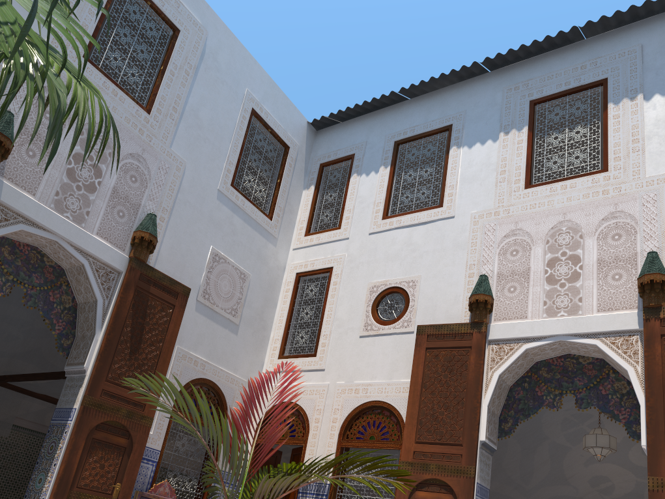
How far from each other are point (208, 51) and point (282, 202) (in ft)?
5.21

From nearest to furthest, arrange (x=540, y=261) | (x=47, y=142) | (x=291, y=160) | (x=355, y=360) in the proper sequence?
1. (x=47, y=142)
2. (x=540, y=261)
3. (x=355, y=360)
4. (x=291, y=160)

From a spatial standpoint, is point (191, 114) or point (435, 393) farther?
point (191, 114)

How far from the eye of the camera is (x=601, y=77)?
202 inches

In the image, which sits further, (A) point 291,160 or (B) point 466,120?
(A) point 291,160

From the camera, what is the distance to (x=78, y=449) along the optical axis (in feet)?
12.4

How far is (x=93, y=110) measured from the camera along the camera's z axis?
3.23 m

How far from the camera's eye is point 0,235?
3.83 meters

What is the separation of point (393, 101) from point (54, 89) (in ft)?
14.5

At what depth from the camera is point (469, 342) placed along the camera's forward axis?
439 centimetres

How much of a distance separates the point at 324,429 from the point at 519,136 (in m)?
3.12

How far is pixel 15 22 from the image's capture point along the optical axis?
2.37m

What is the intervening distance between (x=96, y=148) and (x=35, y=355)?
10.7 ft

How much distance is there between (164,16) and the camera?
534 centimetres

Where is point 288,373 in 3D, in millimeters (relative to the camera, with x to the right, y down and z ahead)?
(-359, 997, 4523)

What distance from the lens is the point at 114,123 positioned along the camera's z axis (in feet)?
10.3

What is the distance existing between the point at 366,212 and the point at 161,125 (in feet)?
6.84

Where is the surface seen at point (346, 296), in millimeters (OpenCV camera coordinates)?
(131, 452, 5464)

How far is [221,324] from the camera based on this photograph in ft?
17.2

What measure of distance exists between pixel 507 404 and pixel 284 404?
1.74 meters

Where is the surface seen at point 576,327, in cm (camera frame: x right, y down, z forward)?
(175, 55, 405)

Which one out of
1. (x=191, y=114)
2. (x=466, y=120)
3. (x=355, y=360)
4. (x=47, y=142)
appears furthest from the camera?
(x=466, y=120)

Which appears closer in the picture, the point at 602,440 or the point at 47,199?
the point at 47,199
